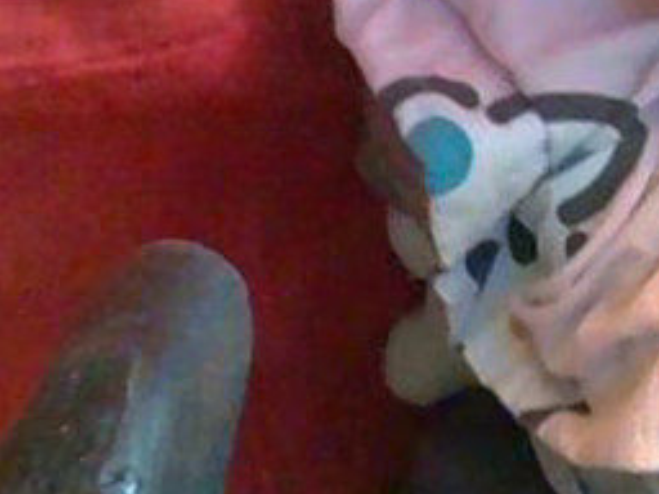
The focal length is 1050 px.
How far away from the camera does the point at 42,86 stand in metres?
0.313

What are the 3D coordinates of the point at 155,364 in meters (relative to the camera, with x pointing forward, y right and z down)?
(0.076, -0.013, 0.008)

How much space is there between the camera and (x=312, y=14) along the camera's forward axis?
0.381 meters

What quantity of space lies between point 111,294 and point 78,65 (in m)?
0.239

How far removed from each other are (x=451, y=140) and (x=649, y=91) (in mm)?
71

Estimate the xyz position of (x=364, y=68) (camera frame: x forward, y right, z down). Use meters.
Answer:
(0.350, 0.012, -0.060)

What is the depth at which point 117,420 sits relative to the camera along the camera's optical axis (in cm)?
6.9

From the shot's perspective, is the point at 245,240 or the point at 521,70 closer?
the point at 521,70

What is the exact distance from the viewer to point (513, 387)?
0.382m

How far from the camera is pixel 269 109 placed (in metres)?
0.389

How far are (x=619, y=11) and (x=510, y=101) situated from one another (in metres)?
0.048

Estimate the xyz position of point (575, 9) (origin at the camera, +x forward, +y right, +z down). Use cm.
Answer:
(34.3, 8.2, -8.0)

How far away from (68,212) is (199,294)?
0.275 metres

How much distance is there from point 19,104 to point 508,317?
18.2 cm

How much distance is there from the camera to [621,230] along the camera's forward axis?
0.336m

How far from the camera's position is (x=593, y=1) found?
1.127 ft

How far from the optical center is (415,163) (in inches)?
13.38

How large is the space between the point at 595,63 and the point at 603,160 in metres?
0.033

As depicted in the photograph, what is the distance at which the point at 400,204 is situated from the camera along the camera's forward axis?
367 mm

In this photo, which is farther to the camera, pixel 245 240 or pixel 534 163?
pixel 245 240
